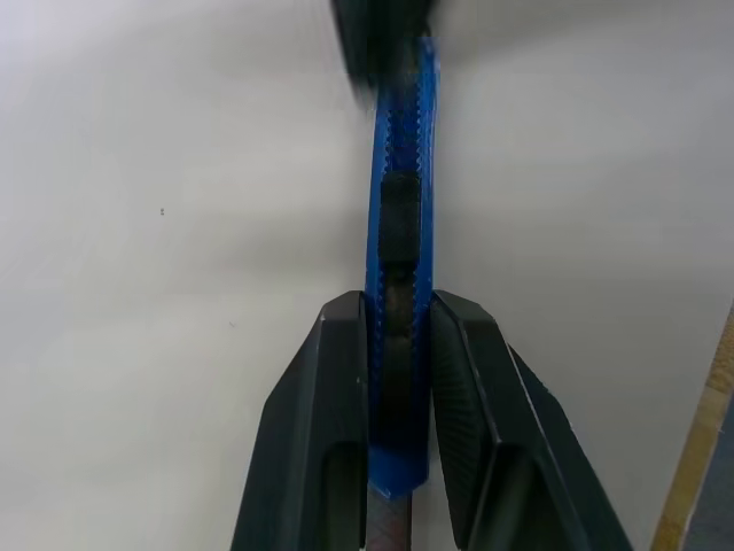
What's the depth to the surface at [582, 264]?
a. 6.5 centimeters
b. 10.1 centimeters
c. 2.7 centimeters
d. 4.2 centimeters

b.

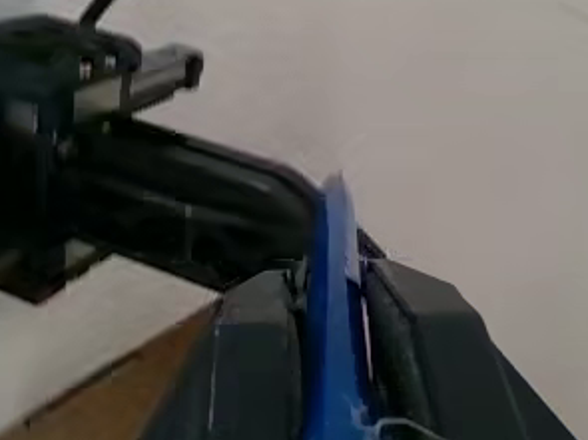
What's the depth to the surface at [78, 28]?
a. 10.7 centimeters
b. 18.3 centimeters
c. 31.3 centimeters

b.

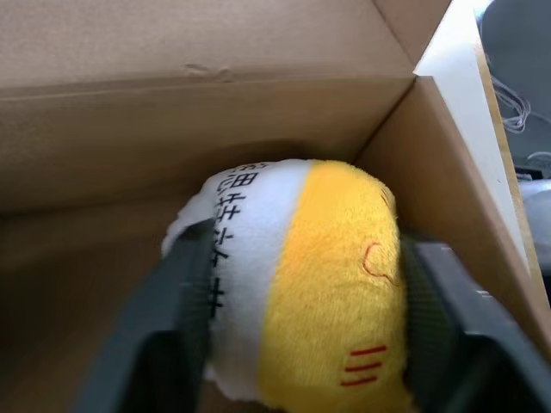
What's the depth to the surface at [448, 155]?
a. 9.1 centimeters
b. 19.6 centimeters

a.

